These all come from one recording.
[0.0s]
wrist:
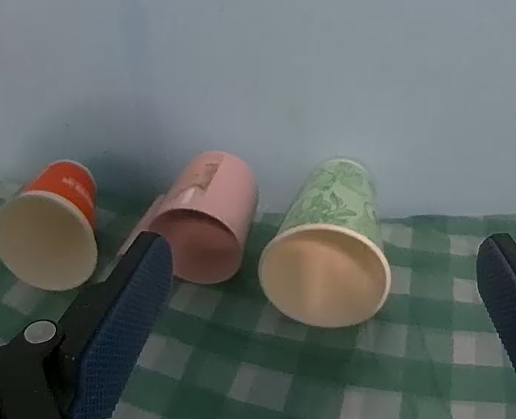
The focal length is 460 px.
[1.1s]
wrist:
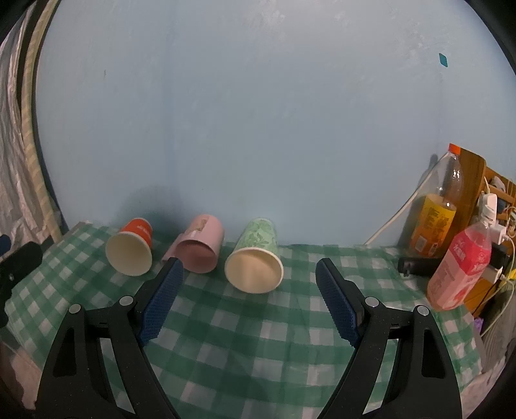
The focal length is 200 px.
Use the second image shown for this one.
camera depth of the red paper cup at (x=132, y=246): 29.7 centimeters
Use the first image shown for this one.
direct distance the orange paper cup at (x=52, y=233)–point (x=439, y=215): 34.0 centimeters
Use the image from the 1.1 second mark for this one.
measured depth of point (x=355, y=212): 36.7 centimeters
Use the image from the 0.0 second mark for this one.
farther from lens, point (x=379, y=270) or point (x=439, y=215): point (x=439, y=215)
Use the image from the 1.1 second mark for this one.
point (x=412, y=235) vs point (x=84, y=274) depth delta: 6.6 centimeters
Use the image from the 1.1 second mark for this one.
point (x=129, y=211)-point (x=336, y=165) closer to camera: point (x=336, y=165)
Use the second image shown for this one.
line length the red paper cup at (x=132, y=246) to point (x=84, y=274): 14.4 centimeters
